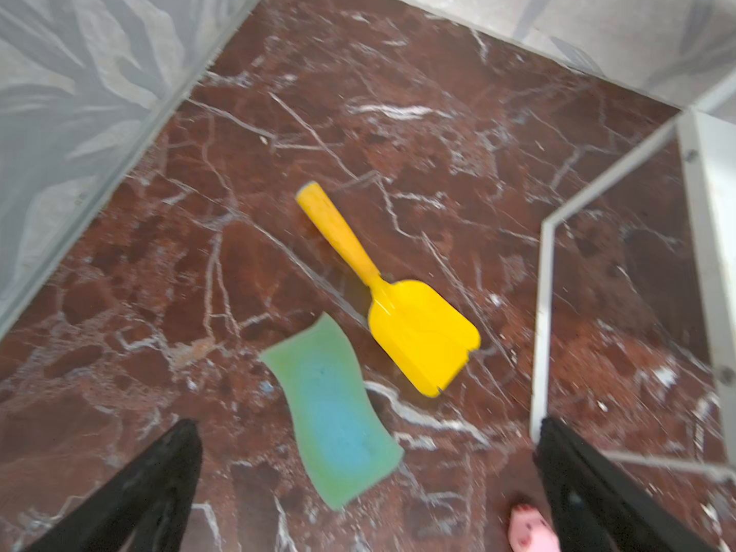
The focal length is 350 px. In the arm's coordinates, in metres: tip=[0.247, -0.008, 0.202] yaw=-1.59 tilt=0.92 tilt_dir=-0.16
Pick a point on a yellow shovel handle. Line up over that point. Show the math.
Yellow shovel handle: at (313, 199)
Going straight down, the gripper lands at: (321, 428)
Gap right in the picture ≈ -0.016 m
Gap up in the picture ≈ 0.172 m
Picture right, in the arm's axes = (cos(yaw), sin(yaw)) = (cos(-1.59), sin(-1.59)) = (-0.019, -1.000)
Picture up, in the arm's axes = (-sin(yaw), cos(yaw)) = (1.000, -0.019)
Move = gap right × picture right + gap up × picture up = -0.016 × (-0.019, -1.000) + 0.172 × (1.000, -0.019) = (0.172, 0.013) m
New position = tip + move = (0.247, -0.008) + (0.172, 0.013) = (0.419, 0.005) m
Length of the move = √(0.172² + 0.013²) = 0.172 m
Lined up before the move (within 0.02 m)? 0.172 ≥ 0.02, so no
